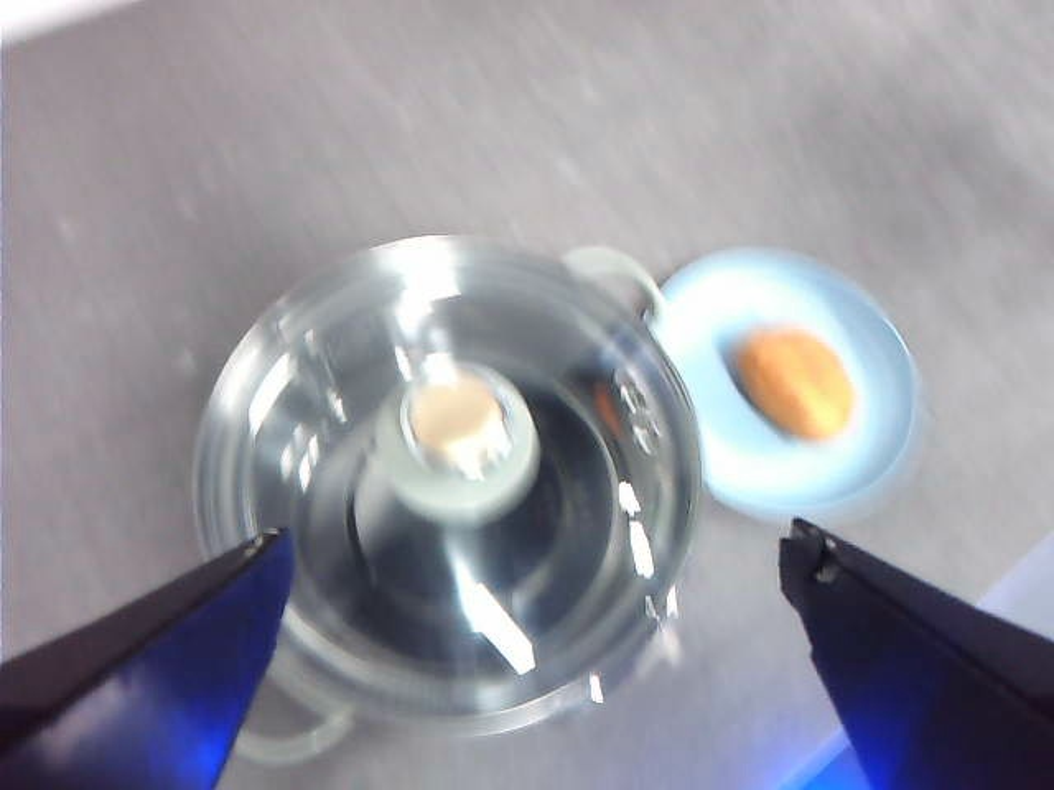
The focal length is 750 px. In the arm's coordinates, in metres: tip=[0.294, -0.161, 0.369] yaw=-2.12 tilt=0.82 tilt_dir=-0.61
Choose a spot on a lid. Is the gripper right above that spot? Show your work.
Lid: pixel (443, 479)
Going straight down, the gripper lands at: (509, 681)
Gap right in the image ≈ -0.030 m
Gap up in the image ≈ 0.074 m
Image right, in the arm's axes = (cos(yaw), sin(yaw)) = (cos(-2.12), sin(-2.12)) = (-0.522, -0.853)
Image up, in the arm's axes = (-sin(yaw), cos(yaw)) = (0.853, -0.522)
Move = gap right × image right + gap up × image up = -0.030 × (-0.522, -0.853) + 0.074 × (0.853, -0.522) = (0.079, -0.013) m
Goal = tip + move = (0.294, -0.161) + (0.079, -0.013) = (0.373, -0.174) m
Distance to move = √(0.079² + (-0.013)²) = 0.080 m
Lined up (within 0.02 m)? 0.080 ≥ 0.02, so no
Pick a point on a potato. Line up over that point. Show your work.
Potato: pixel (792, 379)
Going straight down, the gripper lands at: (509, 681)
Gap right in the image ≈ 0.187 m
Gap up in the image ≈ 0.195 m
Image right, in the arm's axes = (cos(yaw), sin(yaw)) = (cos(-2.12), sin(-2.12)) = (-0.522, -0.853)
Image up, in the arm's axes = (-sin(yaw), cos(yaw)) = (0.853, -0.522)
Move = gap right × image right + gap up × image up = 0.187 × (-0.522, -0.853) + 0.195 × (0.853, -0.522) = (0.069, -0.261) m
Goal = tip + move = (0.294, -0.161) + (0.069, -0.261) = (0.363, -0.422) m
Distance to move = √(0.069² + (-0.261)²) = 0.270 m
Already lined up (within 0.02 m)? 0.270 ≥ 0.02, so no
